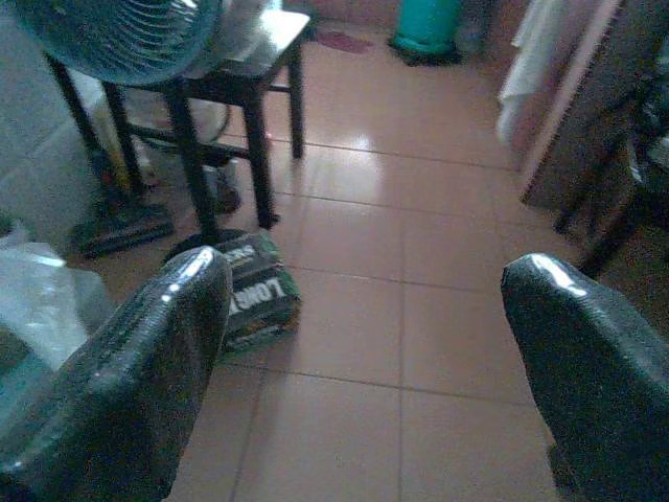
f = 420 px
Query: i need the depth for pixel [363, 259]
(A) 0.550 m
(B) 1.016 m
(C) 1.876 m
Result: B
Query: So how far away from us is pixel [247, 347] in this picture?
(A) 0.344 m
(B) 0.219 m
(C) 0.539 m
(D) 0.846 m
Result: D
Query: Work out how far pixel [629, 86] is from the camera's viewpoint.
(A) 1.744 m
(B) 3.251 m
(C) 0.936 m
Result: C
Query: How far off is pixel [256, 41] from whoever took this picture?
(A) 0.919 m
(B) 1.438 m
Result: A
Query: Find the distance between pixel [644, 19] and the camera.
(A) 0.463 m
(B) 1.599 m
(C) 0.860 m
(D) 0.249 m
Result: C
